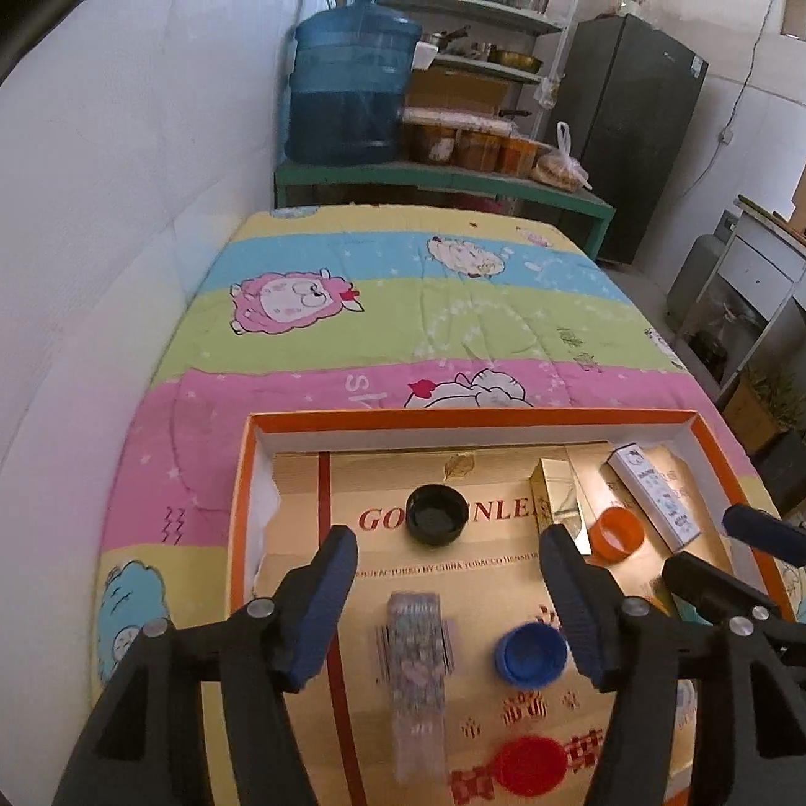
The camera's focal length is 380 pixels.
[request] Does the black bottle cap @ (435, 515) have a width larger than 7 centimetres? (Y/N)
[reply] N
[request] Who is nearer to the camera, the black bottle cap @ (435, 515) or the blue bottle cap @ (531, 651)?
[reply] The blue bottle cap
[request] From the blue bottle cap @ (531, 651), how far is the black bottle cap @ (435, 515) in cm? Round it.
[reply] 8 centimetres
